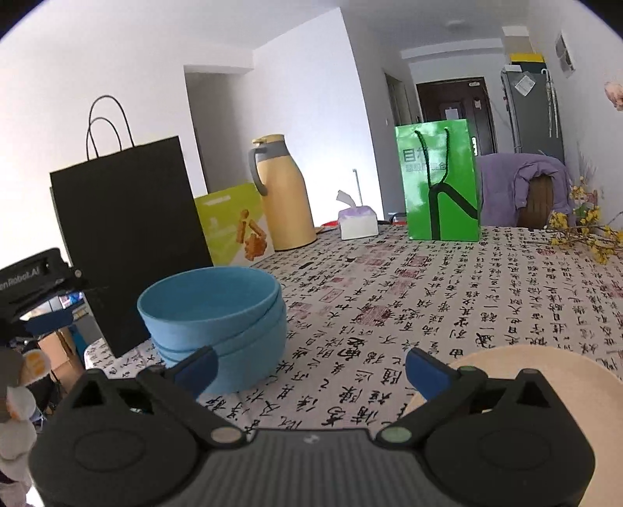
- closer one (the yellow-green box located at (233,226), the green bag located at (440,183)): the green bag
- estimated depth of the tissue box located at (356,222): 75.5 cm
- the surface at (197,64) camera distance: 241.0 cm
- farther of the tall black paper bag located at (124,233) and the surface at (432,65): the surface at (432,65)
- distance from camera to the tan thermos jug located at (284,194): 74.0 cm
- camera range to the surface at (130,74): 185.2 cm
